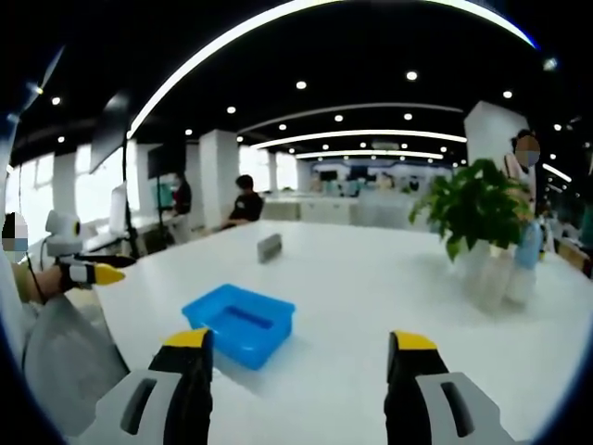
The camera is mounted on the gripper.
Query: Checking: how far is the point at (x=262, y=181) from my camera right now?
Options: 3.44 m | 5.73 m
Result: 5.73 m
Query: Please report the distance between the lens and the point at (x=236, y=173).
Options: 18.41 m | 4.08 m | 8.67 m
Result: 4.08 m
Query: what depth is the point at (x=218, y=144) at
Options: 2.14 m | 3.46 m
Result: 3.46 m
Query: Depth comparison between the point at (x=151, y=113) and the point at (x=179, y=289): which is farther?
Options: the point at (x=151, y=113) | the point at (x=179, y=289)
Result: the point at (x=151, y=113)
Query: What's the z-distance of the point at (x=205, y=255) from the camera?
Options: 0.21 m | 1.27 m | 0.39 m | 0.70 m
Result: 0.70 m
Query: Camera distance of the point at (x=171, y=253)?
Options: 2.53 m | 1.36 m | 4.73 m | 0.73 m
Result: 0.73 m
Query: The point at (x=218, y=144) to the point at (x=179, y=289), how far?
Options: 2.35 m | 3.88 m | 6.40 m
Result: 3.88 m
